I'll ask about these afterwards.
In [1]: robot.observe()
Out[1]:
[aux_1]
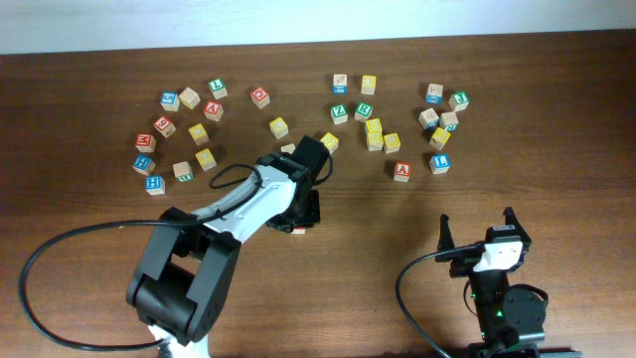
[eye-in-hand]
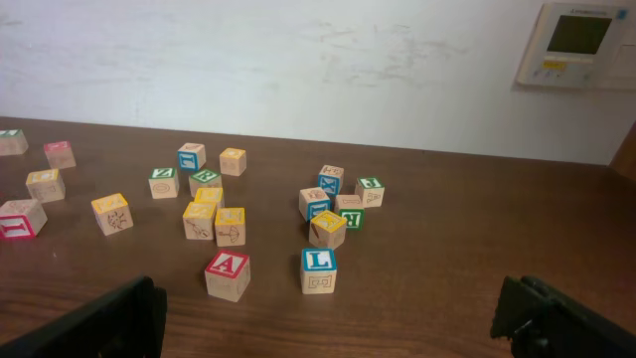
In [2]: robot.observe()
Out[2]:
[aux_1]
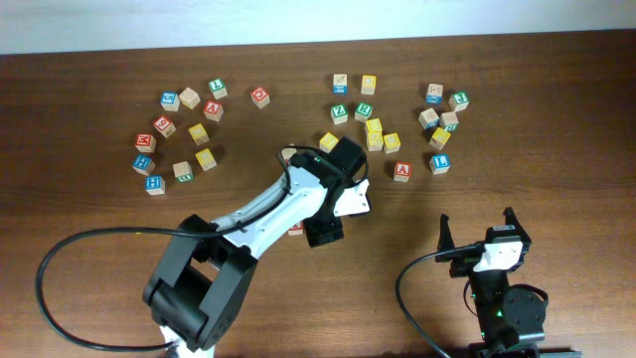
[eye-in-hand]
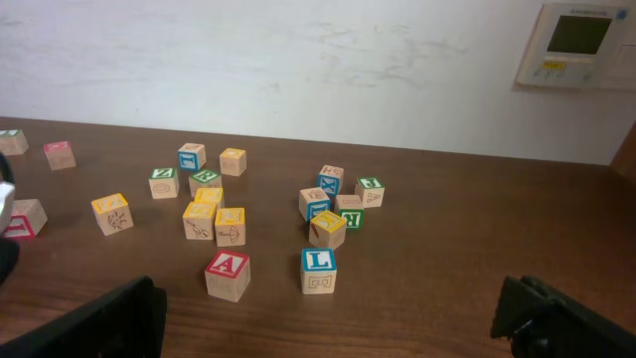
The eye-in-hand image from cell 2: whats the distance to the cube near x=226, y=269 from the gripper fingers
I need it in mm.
211 millimetres
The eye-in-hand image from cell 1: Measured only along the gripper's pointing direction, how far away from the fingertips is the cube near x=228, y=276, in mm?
145 millimetres
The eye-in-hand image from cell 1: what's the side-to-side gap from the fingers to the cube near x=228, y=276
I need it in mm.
76 millimetres left
